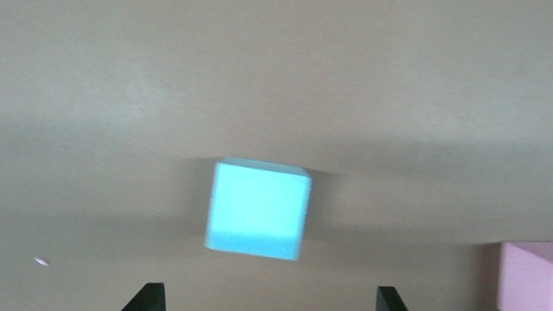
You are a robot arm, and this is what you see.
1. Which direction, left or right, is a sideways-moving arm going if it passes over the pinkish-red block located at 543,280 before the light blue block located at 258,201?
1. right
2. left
2
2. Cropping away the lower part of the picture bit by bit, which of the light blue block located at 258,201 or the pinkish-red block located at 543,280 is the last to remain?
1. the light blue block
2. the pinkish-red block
1
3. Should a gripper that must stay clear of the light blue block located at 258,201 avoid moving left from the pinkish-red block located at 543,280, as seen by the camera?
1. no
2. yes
2
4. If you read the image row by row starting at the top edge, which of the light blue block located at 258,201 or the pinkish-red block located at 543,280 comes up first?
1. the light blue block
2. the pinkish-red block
1
